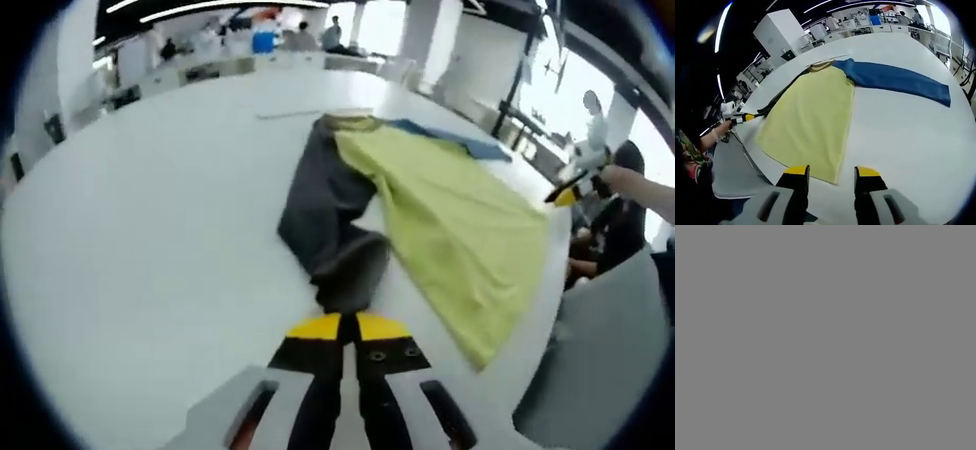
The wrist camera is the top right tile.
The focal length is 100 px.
How far away from the viewer does point (881, 81) sit? Reply in plain English.

Measured from the camera, point (881, 81) is 8.2 inches away.

Estimate how far point (844, 164) lies from point (876, 60) in the physical scene. Reply in plain English.

Point (844, 164) lies at a distance from point (876, 60) of about 13.4 inches.

is point (859, 122) closer than 4 inches to the camera

No

How much greater is the camera distance to point (768, 110) than to point (847, 145)? Reply in plain English.

The difference in camera distance, point (768, 110) minus point (847, 145), is 8.7 inches.

does point (844, 164) sit closer to the lens than point (854, 121) does

Yes

Give me the range from the camera to point (876, 60). Reply in plain English.

The z-distance from the camera to point (876, 60) is 10.8 inches.

